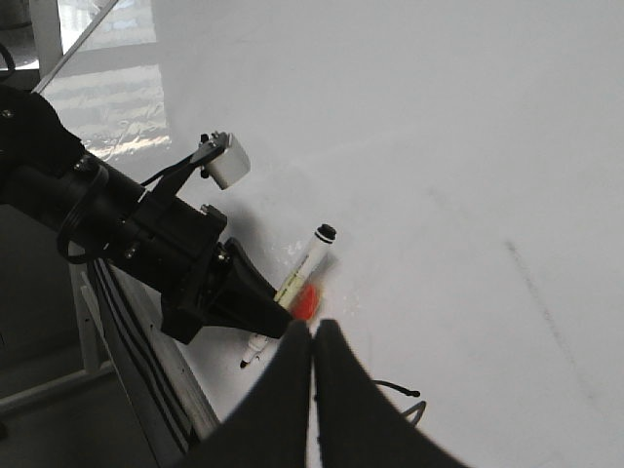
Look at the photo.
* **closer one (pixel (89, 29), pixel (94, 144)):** pixel (94, 144)
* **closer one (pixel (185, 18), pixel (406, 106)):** pixel (406, 106)
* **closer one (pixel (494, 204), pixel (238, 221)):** pixel (494, 204)
